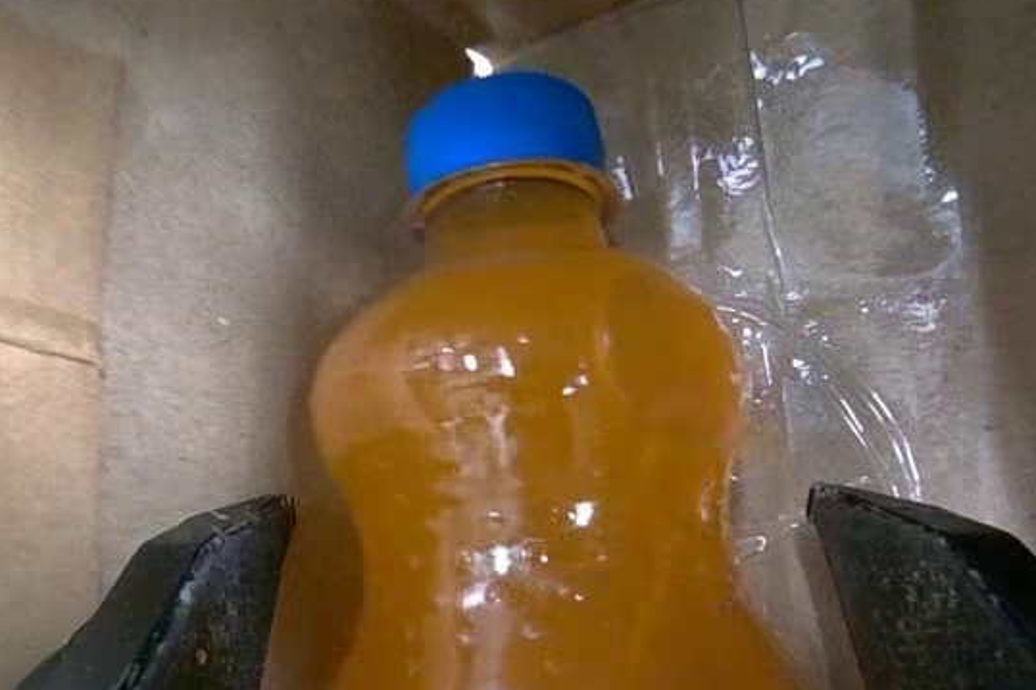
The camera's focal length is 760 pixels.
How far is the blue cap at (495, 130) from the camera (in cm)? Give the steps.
Actual size ≈ 2.4 cm
Endpoints: (405, 146), (594, 114)
Apparent size = sqrt((594 - 405)^2 + (146 - 114)^2) = 192 px
Distance = focal length * actual size / apparent size = 760 * 2.4 / 192 = 9.5 cm
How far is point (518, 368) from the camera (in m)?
0.079
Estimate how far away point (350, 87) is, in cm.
12.8
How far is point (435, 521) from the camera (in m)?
0.081
